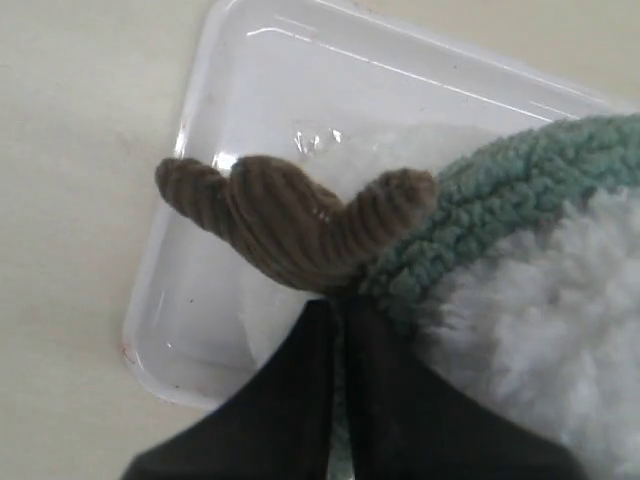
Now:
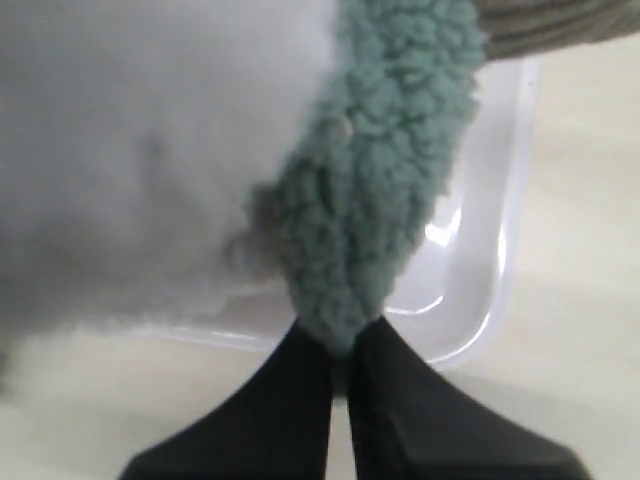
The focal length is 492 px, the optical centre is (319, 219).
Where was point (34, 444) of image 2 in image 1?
out of view
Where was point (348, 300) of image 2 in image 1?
moved
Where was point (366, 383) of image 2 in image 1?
on the gripper
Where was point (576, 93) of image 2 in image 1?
out of view
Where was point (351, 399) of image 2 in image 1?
on the gripper
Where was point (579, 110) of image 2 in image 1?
out of view
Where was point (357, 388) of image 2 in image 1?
on the gripper
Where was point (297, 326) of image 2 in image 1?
on the gripper
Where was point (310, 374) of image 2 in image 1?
on the gripper
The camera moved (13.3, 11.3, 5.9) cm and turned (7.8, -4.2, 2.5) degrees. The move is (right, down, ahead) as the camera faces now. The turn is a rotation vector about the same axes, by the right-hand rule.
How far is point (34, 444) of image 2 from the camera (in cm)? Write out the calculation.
In image 1: out of view, so can't triangulate
Depth by eye ≈ 17.1 cm
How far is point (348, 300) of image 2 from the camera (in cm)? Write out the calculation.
In image 1: it moved, so can't triangulate
Depth by eye ≈ 9.5 cm
